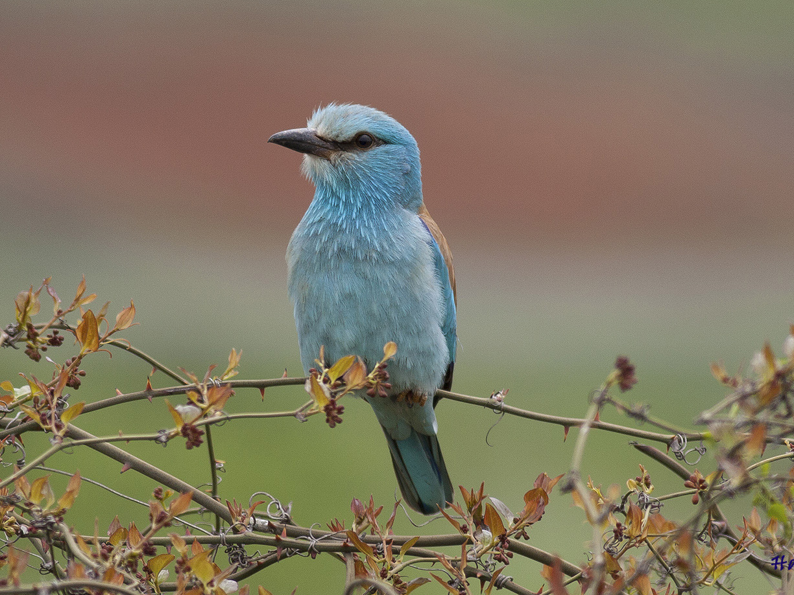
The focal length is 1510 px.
Operator: Range to the surface at (414, 463), in cm? Number only.
Robot: 100.8
Operator: Find the real distance, not the image one, between the european roller at pixel (374, 280) and the surface at (336, 214). Report lengths in cm. Number only.
Robot: 5.5
Operator: please estimate depth for the european roller at pixel (374, 280)
Report lengths in cm. Number only.
Robot: 94.9
Operator: Could you estimate how far the surface at (352, 310) is from the camera, in cm? Number only.
Robot: 94.6
